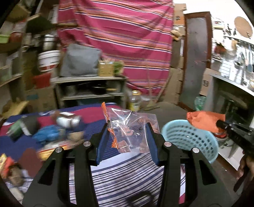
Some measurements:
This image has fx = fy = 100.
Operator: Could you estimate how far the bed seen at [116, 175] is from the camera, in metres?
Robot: Depth: 0.182m.
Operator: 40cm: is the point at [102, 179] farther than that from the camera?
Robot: no
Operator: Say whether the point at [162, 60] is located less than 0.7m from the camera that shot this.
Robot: no
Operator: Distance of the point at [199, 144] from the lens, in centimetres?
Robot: It's roughly 33.4cm from the lens.
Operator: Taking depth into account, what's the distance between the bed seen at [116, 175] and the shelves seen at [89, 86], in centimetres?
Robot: Somewhere around 101.7cm.
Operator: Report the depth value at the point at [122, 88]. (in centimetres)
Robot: Maybe 108.2cm.
